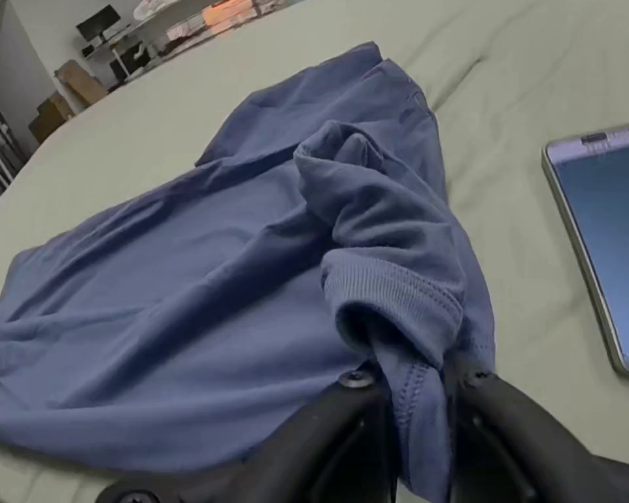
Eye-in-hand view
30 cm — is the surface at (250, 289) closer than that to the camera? Yes.
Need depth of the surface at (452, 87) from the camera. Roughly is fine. Approx. 29 cm.
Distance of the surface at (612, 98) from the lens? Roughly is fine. Approx. 20 cm.
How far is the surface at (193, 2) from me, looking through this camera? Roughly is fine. Approx. 176 cm.
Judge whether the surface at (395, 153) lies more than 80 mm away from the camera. Yes.
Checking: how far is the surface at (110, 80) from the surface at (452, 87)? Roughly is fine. Approx. 671 cm.
